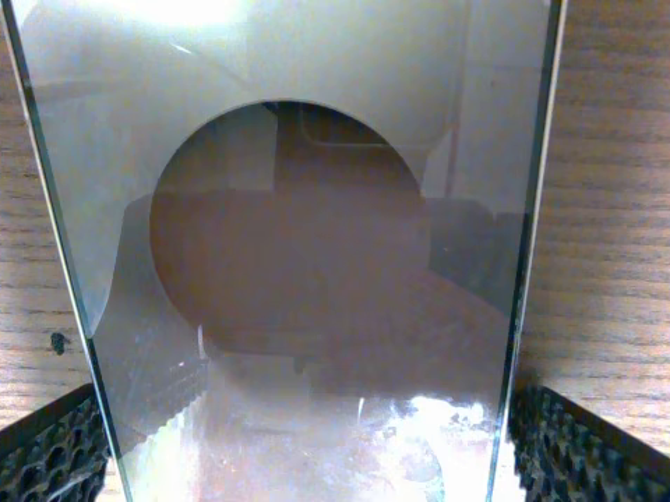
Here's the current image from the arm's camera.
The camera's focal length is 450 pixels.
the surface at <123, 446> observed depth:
9.7 cm.
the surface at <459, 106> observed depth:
7.5 cm.
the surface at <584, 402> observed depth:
9.7 cm.
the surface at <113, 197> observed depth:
7.9 cm.
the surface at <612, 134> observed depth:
7.8 cm.
